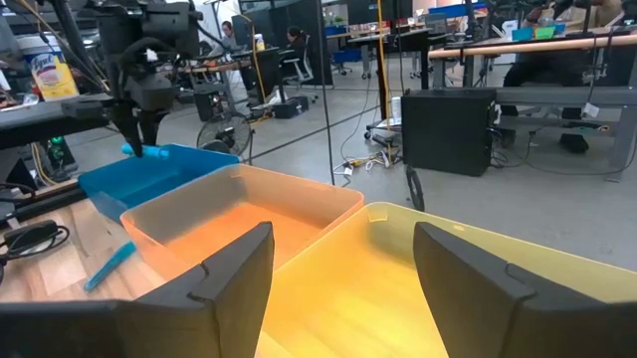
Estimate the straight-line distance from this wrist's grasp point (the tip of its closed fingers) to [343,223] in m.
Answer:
0.204

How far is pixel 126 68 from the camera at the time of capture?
455 mm

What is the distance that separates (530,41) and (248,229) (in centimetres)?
237.7

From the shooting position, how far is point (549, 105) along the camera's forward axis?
2.130 metres

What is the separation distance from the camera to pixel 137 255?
43.3 cm

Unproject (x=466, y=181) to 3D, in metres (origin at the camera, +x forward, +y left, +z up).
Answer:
(2.297, -1.082, -0.002)

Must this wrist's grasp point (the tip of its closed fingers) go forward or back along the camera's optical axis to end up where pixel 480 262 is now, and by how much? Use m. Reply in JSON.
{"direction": "back", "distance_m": 0.034}

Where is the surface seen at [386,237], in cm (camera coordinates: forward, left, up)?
(34.8, -7.7, -6.1)

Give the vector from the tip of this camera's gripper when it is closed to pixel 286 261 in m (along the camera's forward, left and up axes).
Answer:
(0.161, 0.035, -0.049)

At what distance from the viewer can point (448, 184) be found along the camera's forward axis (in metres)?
2.306

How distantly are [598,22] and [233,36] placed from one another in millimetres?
4298

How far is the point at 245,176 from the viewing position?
491mm

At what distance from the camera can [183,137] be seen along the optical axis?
14.735 feet

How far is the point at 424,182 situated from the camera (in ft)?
7.770

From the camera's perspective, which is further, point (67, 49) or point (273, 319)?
point (67, 49)

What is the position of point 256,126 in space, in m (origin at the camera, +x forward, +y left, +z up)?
(4.759, 0.867, 0.802)

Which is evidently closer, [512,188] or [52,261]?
[52,261]

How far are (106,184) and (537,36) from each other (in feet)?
8.600

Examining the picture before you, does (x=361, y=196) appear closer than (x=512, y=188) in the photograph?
Yes

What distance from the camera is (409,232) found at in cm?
32.6

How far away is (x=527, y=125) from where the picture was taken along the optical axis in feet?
8.083

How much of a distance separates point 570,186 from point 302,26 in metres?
4.147

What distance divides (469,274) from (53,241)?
0.603 m

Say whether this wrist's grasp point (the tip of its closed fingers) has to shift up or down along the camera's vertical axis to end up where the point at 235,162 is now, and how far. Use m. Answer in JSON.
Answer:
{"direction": "up", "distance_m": 0.050}

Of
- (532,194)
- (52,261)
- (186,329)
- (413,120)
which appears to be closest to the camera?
(186,329)

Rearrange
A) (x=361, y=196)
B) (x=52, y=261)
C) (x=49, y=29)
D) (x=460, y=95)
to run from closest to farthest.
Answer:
(x=361, y=196), (x=52, y=261), (x=49, y=29), (x=460, y=95)

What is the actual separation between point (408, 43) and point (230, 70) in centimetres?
320.0
